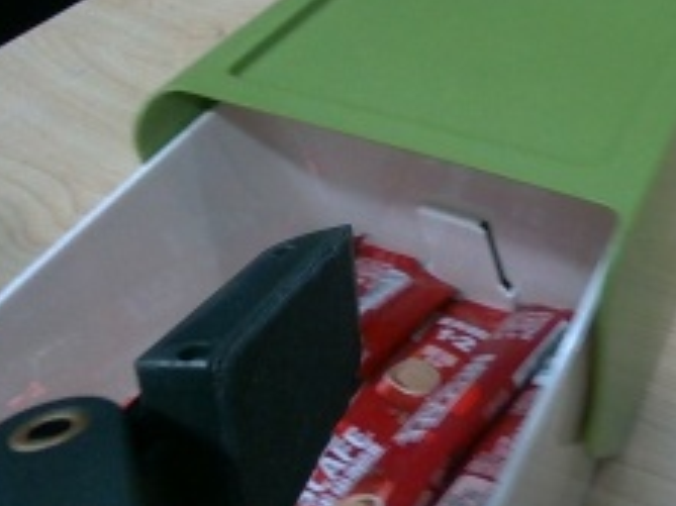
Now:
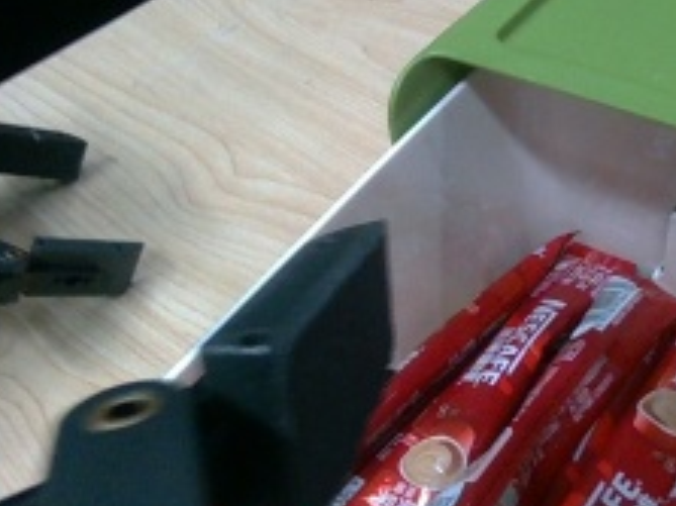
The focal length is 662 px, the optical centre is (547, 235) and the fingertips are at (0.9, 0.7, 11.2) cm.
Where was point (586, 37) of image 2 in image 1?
[310, 67]
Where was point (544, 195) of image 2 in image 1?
[323, 206]
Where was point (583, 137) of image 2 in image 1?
[328, 152]
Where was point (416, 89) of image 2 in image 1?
[162, 120]
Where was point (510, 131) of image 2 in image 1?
[276, 152]
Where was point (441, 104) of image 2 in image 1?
[186, 132]
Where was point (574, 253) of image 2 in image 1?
[364, 253]
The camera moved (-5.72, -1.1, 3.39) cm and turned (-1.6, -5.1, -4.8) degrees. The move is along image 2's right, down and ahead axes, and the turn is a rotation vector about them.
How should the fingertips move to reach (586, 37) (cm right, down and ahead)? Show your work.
Match in image 1: (310, 67)
Lens distortion: small
Without the rotation = (310, 67) rotated by (1.6, 5.1, 4.8) degrees = (388, 35)
Shift in x = 388 − 586 = -198 px
Pixels from centre = 388 − 547 = -159 px
Depth = (focal length × move right − pixels from centre × move ahead) / shift = (662 × (-5.72) − (-159) × 3.39) / (-198) = (-3786.64 − (-539.01)) / (-198) = -3247.63 / (-198) = 16.4 cm
Right of the camera = (x − centre x) × depth / focal length = (586 − 547) × 16.4 / 662 = 1.0 cm
Down from the camera = (y − centre y) × depth / focal length = (37 − 235) × 16.4 / 662 = -4.9 cm
Offset = (right, down, depth) − fingertips = (1.0, -4.9, 16.4) − (0.9, 0.7, 11.2) = (0.1, -5.6, 5.2) cm
Would closing now pinch that exact spot? no
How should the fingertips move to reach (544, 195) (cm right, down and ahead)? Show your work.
Match in image 1: (323, 206)
Lens distortion: small
Without the rotation = (323, 206) rotated by (1.6, 5.1, 4.8) degrees = (390, 173)
Shift in x = 390 − 544 = -154 px
Pixels from centre = 390 − 547 = -157 px
Depth = (focal length × move right − pixels from centre × move ahead) / shift = (662 × (-5.72) − (-157) × 3.39) / (-154) = (-3786.64 − (-532.23)) / (-154) = -3254.41 / (-154) = 21.1 cm
Right of the camera = (x − centre x) × depth / focal length = (544 − 547) × 21.1 / 662 = -0.1 cm
Down from the camera = (y − centre y) × depth / focal length = (195 − 235) × 21.1 / 662 = -1.3 cm
Offset = (right, down, depth) − fingertips = (-0.1, -1.3, 21.1) − (0.9, 0.7, 11.2) = (-1.0, -2.0, 9.9) cm
Would closing now pinch that exact spot? no
